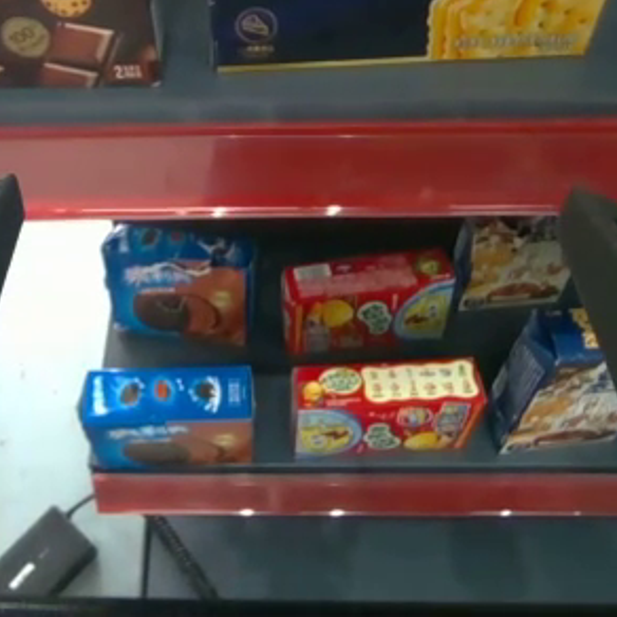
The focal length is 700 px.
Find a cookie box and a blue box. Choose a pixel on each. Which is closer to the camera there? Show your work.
Cookie box: at (165, 417), depth ≈ 52.6 cm
Blue box: at (180, 271), depth ≈ 60.9 cm
Comparison: 52.6 < 60.9
Answer: cookie box
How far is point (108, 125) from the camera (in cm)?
27.5
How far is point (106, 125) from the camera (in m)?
0.275
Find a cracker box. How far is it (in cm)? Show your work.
Position in the image: (372, 406)
Opposite edges: (294, 412), (484, 402)
Apparent size = √((484 − 294)² + (412 − 402)²) = 190 px
Real size ≈ 14.6 cm
Depth = focal length × real size / apparent size = 700 × 14.6 / 190 = 53.8 cm
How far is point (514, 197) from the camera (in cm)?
29.1
